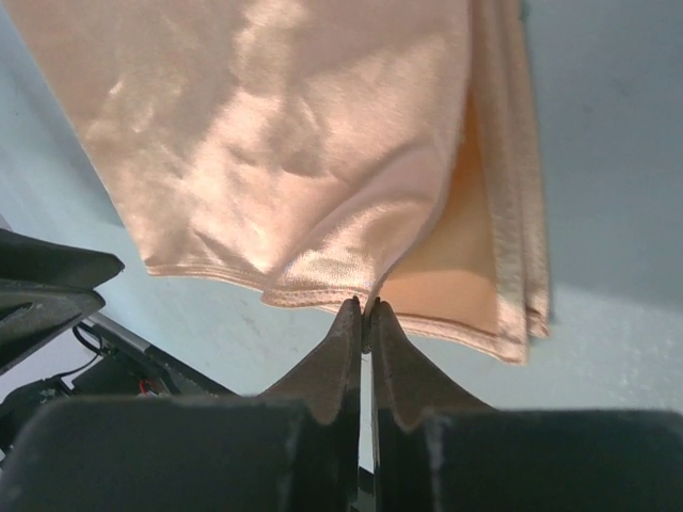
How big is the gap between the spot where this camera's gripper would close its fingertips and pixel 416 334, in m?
0.040

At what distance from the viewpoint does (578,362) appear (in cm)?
13.7

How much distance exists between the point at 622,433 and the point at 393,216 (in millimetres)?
120

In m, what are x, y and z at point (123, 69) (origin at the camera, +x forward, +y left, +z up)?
(0.215, 0.099, 0.085)

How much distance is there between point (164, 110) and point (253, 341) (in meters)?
0.156

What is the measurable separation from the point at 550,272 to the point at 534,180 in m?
0.029

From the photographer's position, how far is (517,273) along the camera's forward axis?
13.0 cm

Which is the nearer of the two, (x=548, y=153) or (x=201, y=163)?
(x=548, y=153)

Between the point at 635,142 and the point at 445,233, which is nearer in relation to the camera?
the point at 635,142

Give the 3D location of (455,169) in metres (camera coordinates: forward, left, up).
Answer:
(0.126, -0.032, 0.024)

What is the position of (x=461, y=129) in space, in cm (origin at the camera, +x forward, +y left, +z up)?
(11.8, -3.1, 3.3)

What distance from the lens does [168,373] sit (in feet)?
1.643

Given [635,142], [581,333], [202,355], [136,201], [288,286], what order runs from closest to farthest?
[635,142]
[581,333]
[288,286]
[136,201]
[202,355]

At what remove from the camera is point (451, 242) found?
0.141 metres

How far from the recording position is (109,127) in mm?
251

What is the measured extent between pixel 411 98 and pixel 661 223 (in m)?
0.069

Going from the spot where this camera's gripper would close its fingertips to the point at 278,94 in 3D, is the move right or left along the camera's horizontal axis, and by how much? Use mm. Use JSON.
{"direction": "left", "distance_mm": 30}

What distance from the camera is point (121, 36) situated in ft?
0.666

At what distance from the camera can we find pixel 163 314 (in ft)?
1.330

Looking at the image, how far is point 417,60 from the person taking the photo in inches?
4.60

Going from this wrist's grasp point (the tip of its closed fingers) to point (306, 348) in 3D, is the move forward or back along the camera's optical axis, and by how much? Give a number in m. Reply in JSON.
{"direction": "forward", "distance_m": 0.108}

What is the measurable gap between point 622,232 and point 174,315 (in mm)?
348

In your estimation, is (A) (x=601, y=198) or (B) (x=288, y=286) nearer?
(A) (x=601, y=198)

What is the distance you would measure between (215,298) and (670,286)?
0.850 ft

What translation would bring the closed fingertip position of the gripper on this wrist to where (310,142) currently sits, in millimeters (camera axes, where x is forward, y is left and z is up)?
(10, 19, 56)

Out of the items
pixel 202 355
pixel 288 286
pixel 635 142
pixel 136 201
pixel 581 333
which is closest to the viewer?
pixel 635 142

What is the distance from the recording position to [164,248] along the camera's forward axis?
0.287 m
